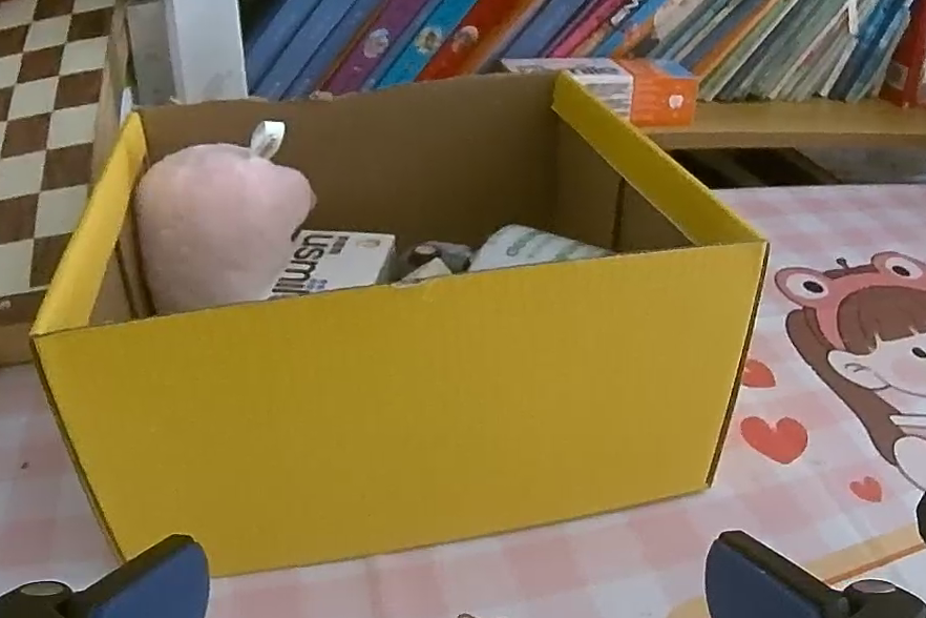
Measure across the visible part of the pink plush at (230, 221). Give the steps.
Actual span ~ 8.6 cm
Edges: (140, 250), (313, 195)
Span in the image = sqrt((313 - 140)**2 + (250 - 195)**2) = 182 px
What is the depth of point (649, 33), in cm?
58.9
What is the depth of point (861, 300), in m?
0.449
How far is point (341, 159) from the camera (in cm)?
41.3
